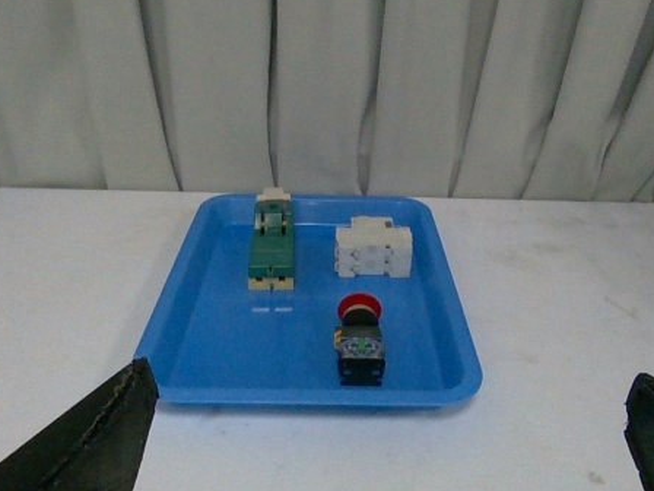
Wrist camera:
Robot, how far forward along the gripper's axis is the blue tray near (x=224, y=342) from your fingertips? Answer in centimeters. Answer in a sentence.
I'd say 32.0 cm.

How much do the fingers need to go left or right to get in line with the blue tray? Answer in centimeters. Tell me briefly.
Close to 10.0 cm left.

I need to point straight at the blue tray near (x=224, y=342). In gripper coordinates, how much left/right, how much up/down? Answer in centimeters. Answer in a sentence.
Shift 10.0 cm left and 25.8 cm down.

